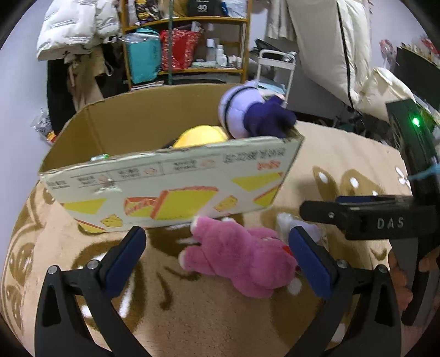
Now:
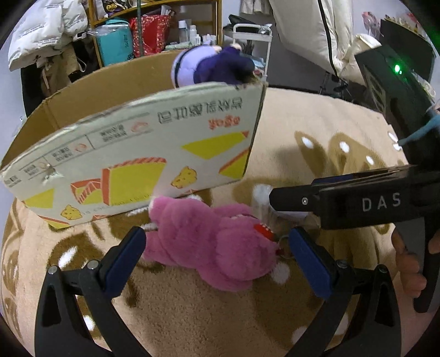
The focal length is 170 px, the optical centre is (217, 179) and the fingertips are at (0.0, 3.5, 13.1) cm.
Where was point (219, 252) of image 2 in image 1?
[254, 265]
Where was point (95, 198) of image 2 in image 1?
[143, 213]
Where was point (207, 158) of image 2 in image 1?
[248, 190]
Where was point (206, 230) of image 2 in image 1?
[245, 248]
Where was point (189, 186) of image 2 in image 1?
[227, 210]
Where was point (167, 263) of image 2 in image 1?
[206, 273]
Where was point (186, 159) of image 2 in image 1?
[232, 189]
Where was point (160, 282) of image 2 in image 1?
[194, 289]
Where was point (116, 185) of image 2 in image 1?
[169, 204]
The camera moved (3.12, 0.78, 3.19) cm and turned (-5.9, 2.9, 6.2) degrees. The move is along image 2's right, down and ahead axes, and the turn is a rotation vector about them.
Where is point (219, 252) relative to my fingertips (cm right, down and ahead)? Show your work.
Match in image 1: (254, 265)
Lens distortion: too large to triangulate
Depth ≈ 10.6 cm
Right of the camera ≈ 0.1 cm
Down from the camera ≈ 4.9 cm
Offset = (right, down, depth) − fingertips = (0.1, 4.9, 10.6) − (0.0, 3.5, 13.1) = (0.1, 1.4, -2.5) cm
Would closing now pinch that exact spot? maybe
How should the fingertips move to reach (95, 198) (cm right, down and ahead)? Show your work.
Match in image 1: (143, 213)
Lens distortion: too large to triangulate
Depth ≈ 12.1 cm
Right of the camera ≈ -10.9 cm
Down from the camera ≈ 1.7 cm
Offset = (right, down, depth) − fingertips = (-10.9, 1.7, 12.1) − (0.0, 3.5, 13.1) = (-10.9, -1.8, -1.0) cm
Would closing now pinch that exact spot? no
